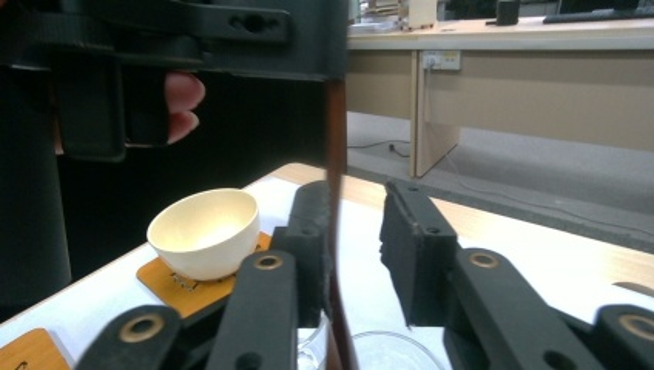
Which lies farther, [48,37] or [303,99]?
[303,99]

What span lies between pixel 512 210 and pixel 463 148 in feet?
2.43

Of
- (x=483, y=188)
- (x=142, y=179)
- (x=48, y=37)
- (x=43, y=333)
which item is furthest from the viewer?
(x=483, y=188)

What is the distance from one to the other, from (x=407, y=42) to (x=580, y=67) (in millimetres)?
694

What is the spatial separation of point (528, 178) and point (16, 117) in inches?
81.09

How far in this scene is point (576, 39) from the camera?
117.6 cm

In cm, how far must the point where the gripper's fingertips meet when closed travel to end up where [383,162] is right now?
204.4

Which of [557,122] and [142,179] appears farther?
[557,122]

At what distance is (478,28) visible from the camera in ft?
4.87

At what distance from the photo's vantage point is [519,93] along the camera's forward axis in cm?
139.0

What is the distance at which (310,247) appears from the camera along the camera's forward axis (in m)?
0.08

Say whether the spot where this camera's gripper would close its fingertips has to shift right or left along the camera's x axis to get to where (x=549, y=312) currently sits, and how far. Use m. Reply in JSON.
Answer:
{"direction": "right", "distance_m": 0.028}

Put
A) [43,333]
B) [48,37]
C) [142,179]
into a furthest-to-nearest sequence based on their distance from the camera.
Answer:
[142,179], [43,333], [48,37]

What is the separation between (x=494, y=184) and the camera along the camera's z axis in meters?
1.78

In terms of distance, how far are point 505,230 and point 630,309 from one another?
41.4cm

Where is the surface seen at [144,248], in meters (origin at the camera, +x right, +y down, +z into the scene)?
(-0.244, 0.085, 0.447)

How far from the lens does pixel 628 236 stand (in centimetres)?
132.7

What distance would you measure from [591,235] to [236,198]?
5.004ft

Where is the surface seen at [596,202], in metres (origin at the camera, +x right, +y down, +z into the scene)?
(1.251, 0.080, 1.545)

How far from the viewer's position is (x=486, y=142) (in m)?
2.23

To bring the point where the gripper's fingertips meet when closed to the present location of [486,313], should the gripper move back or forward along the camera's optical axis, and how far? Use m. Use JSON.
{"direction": "back", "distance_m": 0.057}

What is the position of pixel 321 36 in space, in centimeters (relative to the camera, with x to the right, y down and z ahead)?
(-0.2, -4.5, 10.1)

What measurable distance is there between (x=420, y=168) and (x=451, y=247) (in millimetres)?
1895

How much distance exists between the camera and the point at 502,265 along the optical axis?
0.07 metres

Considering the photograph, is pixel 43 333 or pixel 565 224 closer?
pixel 43 333

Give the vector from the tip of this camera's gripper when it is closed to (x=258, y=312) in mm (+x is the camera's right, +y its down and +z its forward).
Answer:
(-20, 15, -57)

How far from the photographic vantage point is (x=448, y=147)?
2.11 m
